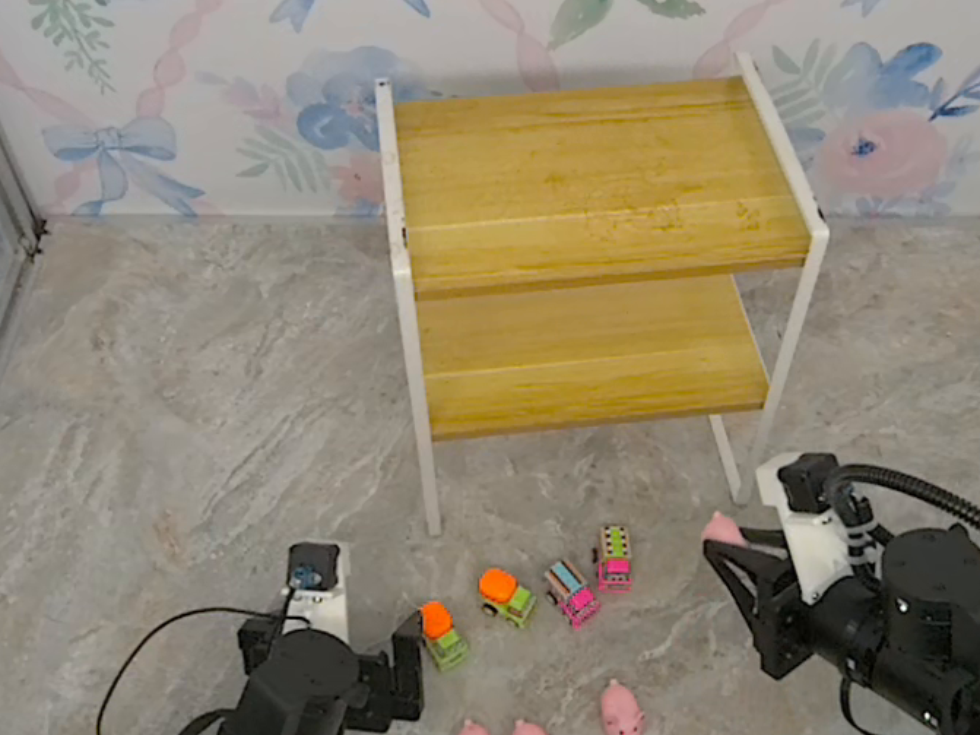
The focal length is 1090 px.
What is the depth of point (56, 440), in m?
1.05
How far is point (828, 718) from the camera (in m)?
0.89
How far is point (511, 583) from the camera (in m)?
0.92
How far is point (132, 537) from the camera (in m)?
0.99
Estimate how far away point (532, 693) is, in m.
0.90
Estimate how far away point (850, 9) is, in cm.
105.2
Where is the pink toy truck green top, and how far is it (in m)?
(617, 566), 0.935 m
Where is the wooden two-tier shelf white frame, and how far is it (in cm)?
(554, 238), 76.1 cm
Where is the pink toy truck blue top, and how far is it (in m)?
(564, 583), 0.920 m
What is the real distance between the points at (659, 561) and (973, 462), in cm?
32.7
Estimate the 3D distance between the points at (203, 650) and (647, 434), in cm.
45.1
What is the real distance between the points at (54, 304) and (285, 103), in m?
0.33
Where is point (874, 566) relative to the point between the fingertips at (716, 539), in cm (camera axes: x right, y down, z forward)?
9.3, 0.6, -6.3
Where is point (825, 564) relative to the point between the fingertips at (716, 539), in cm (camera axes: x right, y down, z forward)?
4.8, -0.3, -10.3
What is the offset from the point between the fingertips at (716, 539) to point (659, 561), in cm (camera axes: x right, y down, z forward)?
-1.5, 5.0, 16.6
